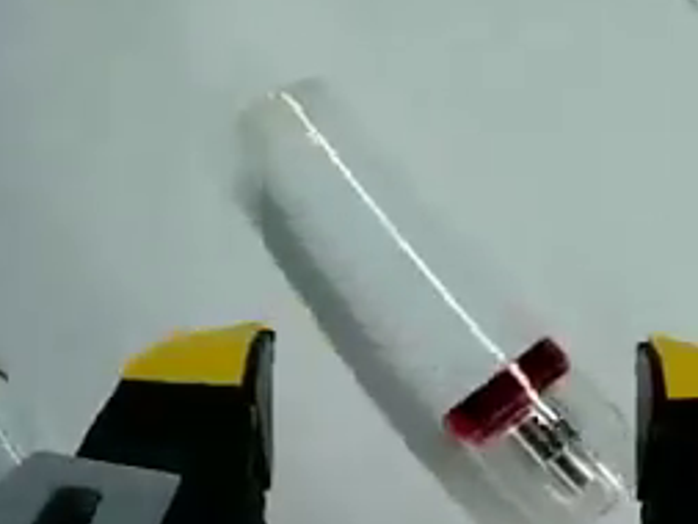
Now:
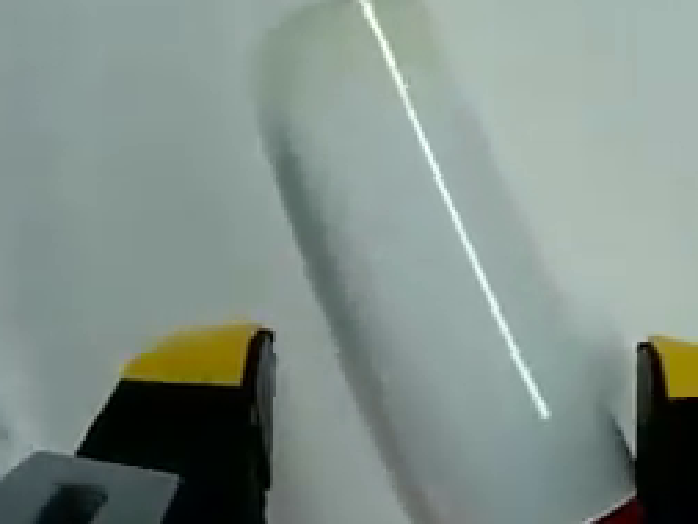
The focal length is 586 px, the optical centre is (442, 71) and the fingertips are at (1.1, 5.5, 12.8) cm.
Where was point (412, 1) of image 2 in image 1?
[324, 91]
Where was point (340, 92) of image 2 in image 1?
[293, 158]
